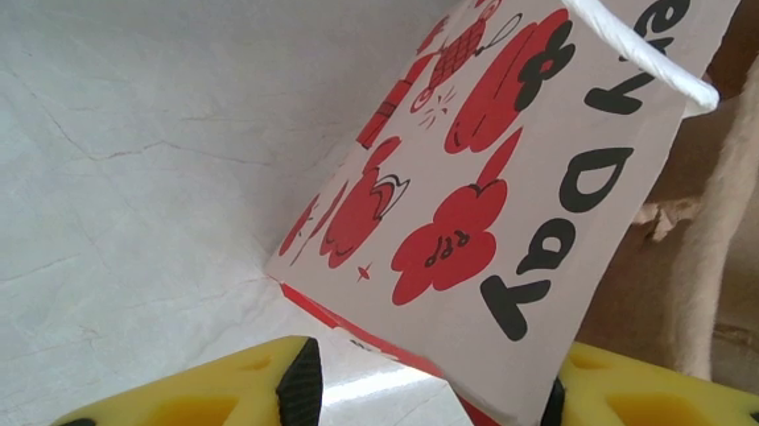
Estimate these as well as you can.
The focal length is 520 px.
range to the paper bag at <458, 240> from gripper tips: 3.6 cm.
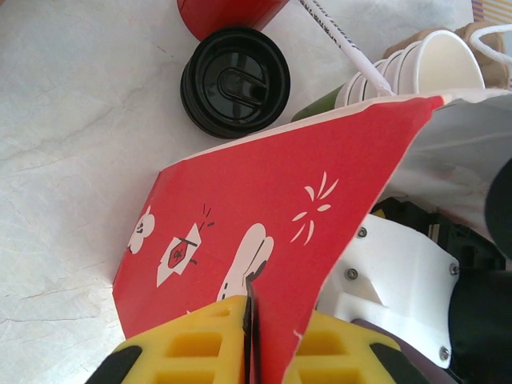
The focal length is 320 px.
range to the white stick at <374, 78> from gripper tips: 12.8 cm.
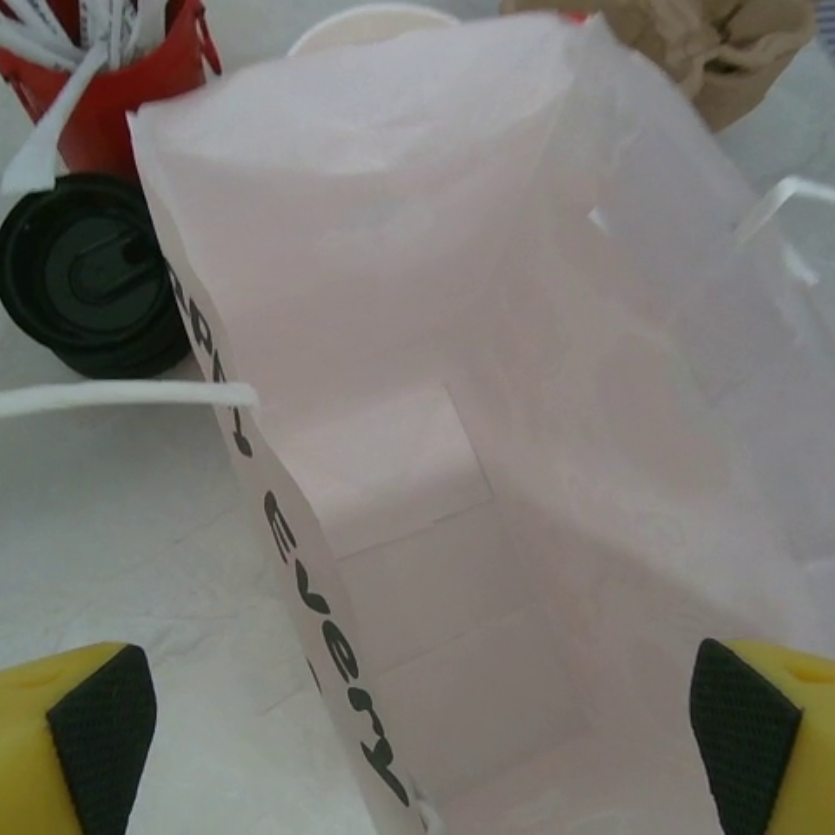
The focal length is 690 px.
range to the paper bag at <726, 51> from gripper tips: 41.3 cm.
